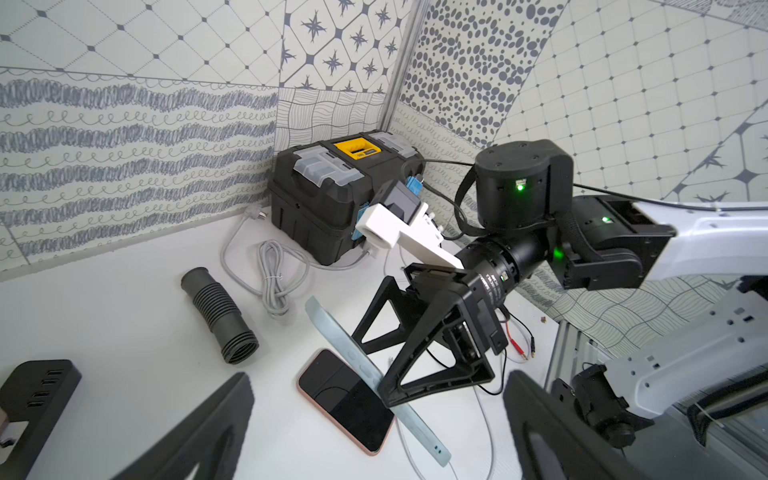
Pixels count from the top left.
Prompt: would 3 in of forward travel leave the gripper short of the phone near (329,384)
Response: Yes

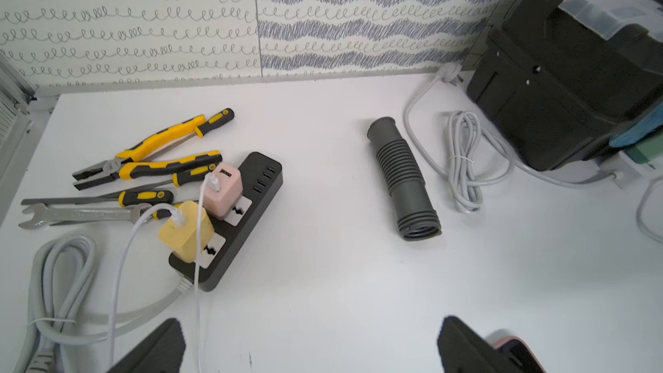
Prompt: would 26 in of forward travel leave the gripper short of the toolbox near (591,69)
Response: No

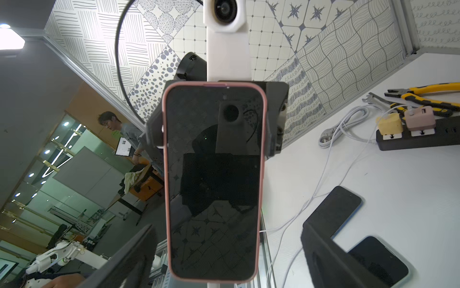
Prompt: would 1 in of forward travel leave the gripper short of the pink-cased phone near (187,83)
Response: Yes

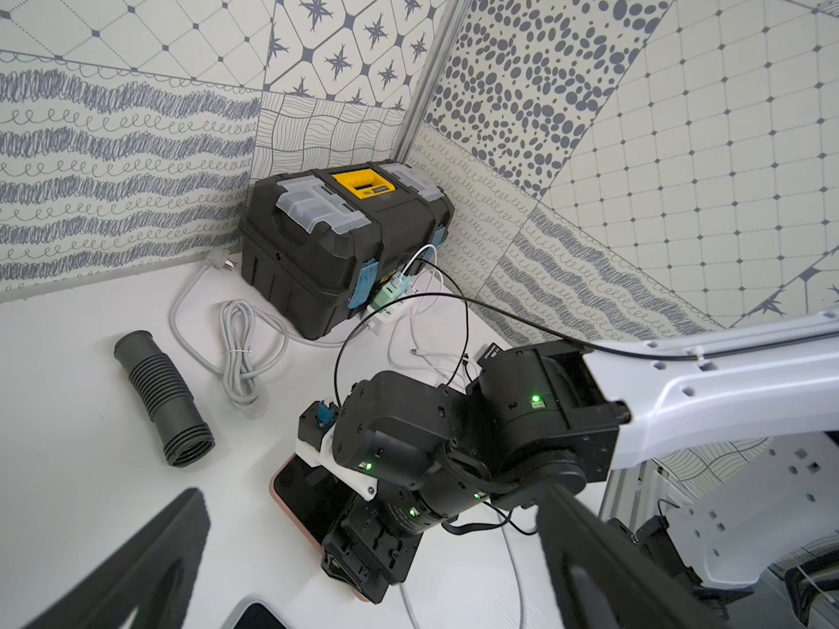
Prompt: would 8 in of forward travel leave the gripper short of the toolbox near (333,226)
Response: Yes

